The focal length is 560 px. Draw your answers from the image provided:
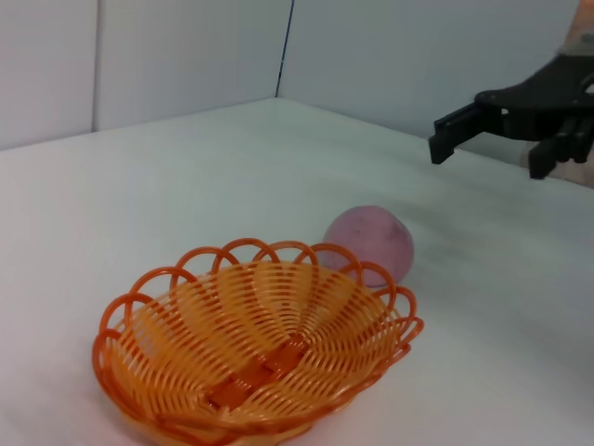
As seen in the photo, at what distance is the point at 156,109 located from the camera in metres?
0.630

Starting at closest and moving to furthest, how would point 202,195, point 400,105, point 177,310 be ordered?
point 177,310, point 202,195, point 400,105

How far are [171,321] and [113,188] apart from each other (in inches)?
8.57

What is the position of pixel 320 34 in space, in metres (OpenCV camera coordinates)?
(0.043, -0.271, 0.808)

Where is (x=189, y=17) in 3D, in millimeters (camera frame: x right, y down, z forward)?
(-110, -228, 622)

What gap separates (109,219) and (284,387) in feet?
0.672

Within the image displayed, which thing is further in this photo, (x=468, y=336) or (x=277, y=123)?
(x=277, y=123)

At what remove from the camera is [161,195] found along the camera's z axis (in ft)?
1.504

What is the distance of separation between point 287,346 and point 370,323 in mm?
45

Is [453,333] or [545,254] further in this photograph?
[545,254]

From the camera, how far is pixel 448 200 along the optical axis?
0.577 metres

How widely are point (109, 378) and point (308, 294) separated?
0.130m

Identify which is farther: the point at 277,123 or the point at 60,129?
the point at 277,123

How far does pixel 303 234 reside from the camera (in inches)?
17.31

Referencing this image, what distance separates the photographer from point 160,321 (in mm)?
264

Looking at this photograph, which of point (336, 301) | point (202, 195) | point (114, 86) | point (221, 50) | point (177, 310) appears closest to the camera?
point (177, 310)

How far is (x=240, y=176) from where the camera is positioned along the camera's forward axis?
531mm

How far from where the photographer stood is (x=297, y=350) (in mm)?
291

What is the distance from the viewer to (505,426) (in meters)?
0.282

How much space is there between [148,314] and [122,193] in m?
0.209

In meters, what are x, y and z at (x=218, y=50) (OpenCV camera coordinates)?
(-0.087, -0.213, 0.690)

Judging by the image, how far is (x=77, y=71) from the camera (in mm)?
517
